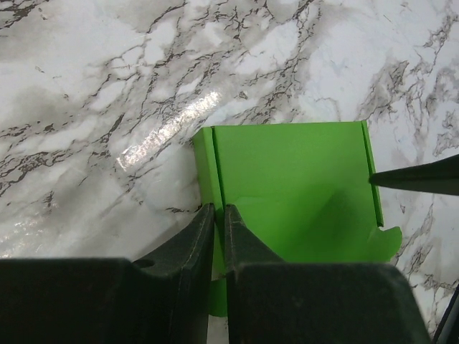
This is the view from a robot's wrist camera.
the green paper box located at <294, 178> ahead of fingertips along the approach axis:
0.03 m
side shift to align with the green paper box located at <294, 178>:
0.04 m right
